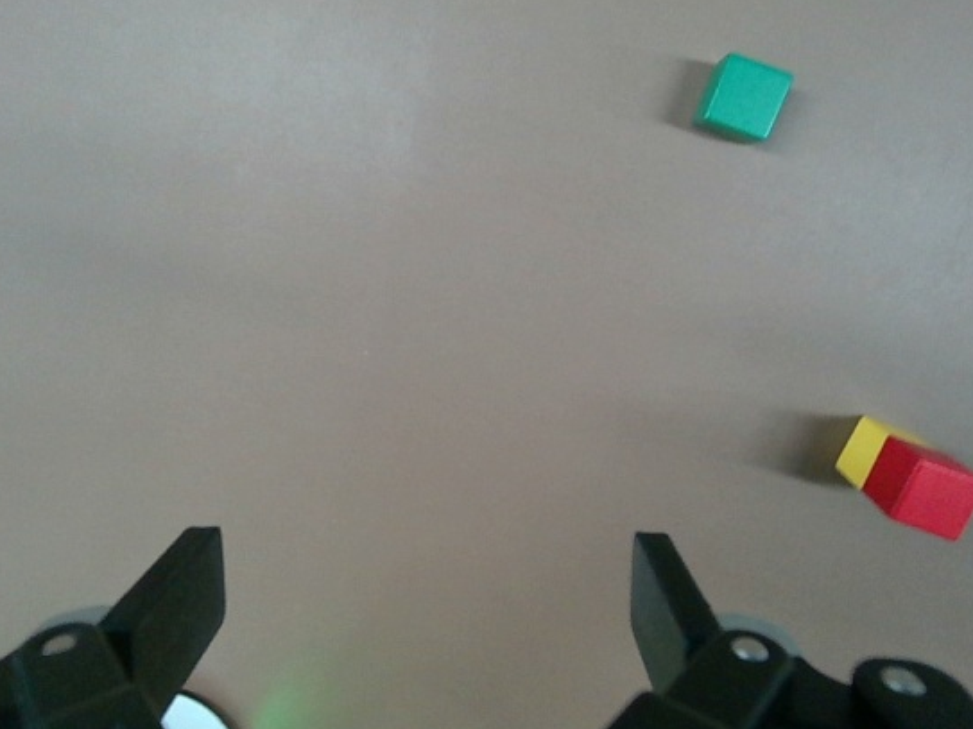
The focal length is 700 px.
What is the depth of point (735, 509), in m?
0.598
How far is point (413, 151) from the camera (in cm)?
57.7
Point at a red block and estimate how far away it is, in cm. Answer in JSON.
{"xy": [920, 484], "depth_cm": 47.9}
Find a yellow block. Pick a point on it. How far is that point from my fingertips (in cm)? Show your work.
Where the fingertips would meet: pixel (429, 574), depth ≈ 16.4 cm
Yellow block: pixel (864, 446), depth ≈ 55.3 cm
Ahead = object depth − fingertip depth = 55.3 − 16.4 = 38.9 cm
Right of the fingertips ≈ 32.4 cm
Down from the fingertips ≈ 4.6 cm
Total distance = √(ahead² + right² + down²) = √(38.9² + 32.4² + 4.6²) = 50.8 cm
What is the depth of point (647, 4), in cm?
53.6
